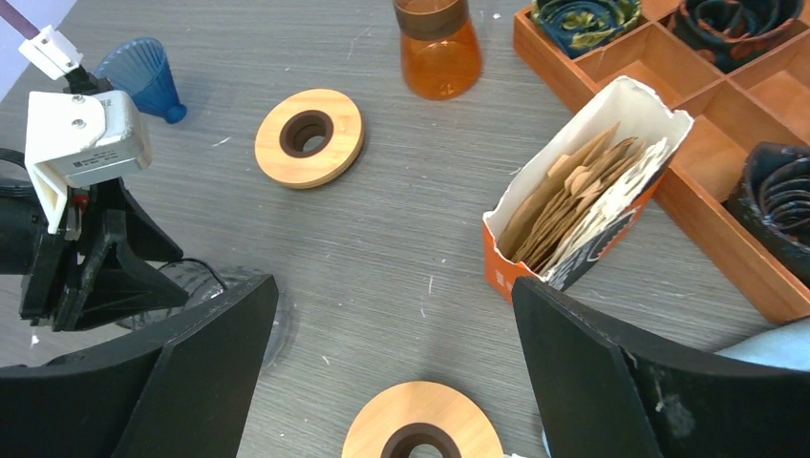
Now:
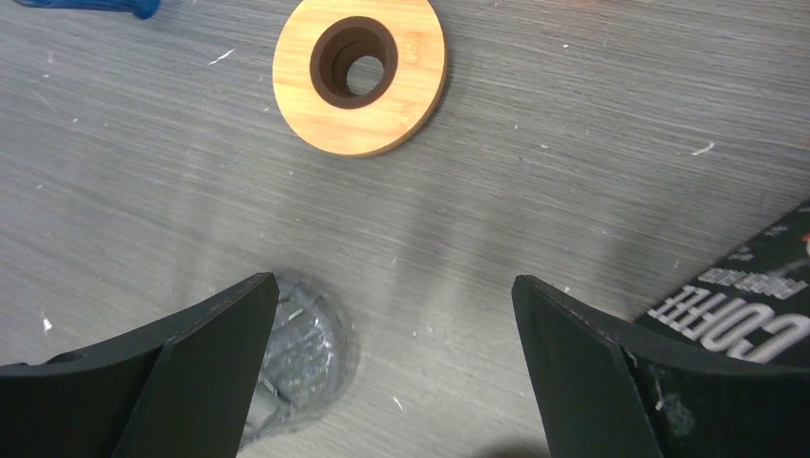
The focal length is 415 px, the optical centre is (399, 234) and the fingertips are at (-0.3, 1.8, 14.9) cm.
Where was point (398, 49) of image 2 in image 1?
[334, 124]
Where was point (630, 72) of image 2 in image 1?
[471, 135]
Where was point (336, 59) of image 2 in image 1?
[296, 135]
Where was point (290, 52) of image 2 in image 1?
[268, 131]
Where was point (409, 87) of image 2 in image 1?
[340, 144]
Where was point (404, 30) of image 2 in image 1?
[338, 115]
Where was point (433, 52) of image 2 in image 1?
[354, 125]
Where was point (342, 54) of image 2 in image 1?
[300, 133]
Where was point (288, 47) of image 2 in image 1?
[267, 128]
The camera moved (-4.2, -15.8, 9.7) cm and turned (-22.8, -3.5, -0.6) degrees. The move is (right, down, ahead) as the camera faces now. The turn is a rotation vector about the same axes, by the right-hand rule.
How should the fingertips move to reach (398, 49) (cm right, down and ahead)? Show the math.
Same point in image 1: (334, 124)
Lens distortion: small
With the camera's turn undone = (334, 124) rotated by (22.8, 3.5, 0.6) degrees = (351, -85)
Parallax in y = -85 - 49 = -134 px
Pixels from centre = -85 - 234 = -319 px
Depth = (focal length · move down - pixels from centre · move ahead) / parallax = (415 · (-15.8) - (-319) · 9.7) / (-134) = (-6557 - (-3094.3)) / (-134) = -3462.7 / (-134) = 25.8 cm
Right of the camera ≈ -0.1 cm
Down from the camera ≈ -11.7 cm
From the fingertips = (right, down, depth) - fingertips = (-0.1, -11.7, 25.8) - (-0.3, 1.8, 14.9) = (0.2, -13.5, 10.9) cm
Would closing now pinch that exact spot? no
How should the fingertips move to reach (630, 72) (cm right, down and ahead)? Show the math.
Same point in image 1: (471, 135)
Lens distortion: small
With the camera's turn undone = (471, 135) rotated by (22.8, 3.5, 0.6) degrees = (518, -72)
Parallax in y = -72 - 72 = -144 px
Pixels from centre = -72 - 234 = -306 px
Depth = (focal length · move down - pixels from centre · move ahead) / parallax = (415 · (-15.8) - (-306) · 9.7) / (-144) = (-6557 - (-2968.2)) / (-144) = -3588.8 / (-144) = 24.9 cm
Right of the camera ≈ 14.0 cm
Down from the camera ≈ -9.8 cm
From the fingertips = (right, down, depth) - fingertips = (14.0, -9.8, 24.9) - (-0.3, 1.8, 14.9) = (14.3, -11.6, 10.0) cm
Would closing now pinch that exact spot? no
